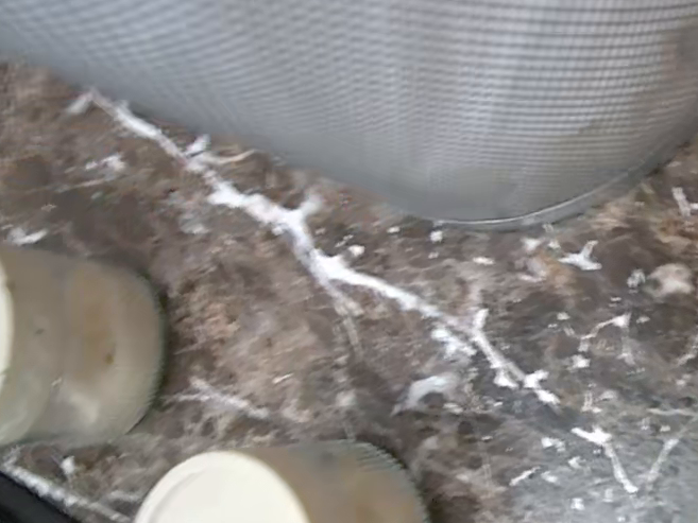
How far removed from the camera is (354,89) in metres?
0.17

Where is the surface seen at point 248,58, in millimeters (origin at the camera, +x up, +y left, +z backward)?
(35, 17, -155)

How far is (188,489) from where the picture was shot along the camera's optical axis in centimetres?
25.0

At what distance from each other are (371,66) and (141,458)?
0.26 m

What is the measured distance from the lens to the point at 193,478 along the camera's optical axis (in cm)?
24.9

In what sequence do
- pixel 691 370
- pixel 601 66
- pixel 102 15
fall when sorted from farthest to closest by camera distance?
1. pixel 691 370
2. pixel 601 66
3. pixel 102 15

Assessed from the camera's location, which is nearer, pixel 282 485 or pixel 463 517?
pixel 282 485

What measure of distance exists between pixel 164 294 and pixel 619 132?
0.800 ft

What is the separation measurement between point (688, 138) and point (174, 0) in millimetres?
181

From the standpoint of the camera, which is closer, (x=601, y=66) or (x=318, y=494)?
(x=601, y=66)

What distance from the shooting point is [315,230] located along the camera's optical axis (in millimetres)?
335

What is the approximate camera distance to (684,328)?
231 millimetres

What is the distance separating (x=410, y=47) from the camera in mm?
165

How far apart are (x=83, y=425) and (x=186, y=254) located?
3.33 inches

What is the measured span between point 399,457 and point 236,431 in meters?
0.09

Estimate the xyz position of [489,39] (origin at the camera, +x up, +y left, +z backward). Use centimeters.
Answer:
(4.7, -3.3, -16.9)

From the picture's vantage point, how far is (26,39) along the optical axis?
0.15m

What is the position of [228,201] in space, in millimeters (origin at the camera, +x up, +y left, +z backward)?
(24, 50, -368)

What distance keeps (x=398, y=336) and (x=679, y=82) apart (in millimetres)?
147

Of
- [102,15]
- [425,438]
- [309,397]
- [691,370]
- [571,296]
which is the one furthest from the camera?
[309,397]

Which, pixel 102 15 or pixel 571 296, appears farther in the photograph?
pixel 571 296

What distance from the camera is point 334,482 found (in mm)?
242

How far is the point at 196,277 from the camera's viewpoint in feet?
1.22
